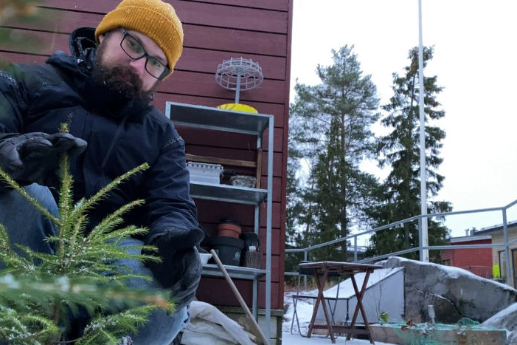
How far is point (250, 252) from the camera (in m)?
3.424
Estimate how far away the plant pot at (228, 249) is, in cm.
339.3
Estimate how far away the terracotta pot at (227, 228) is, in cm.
349.0
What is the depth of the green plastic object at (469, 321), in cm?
625.0
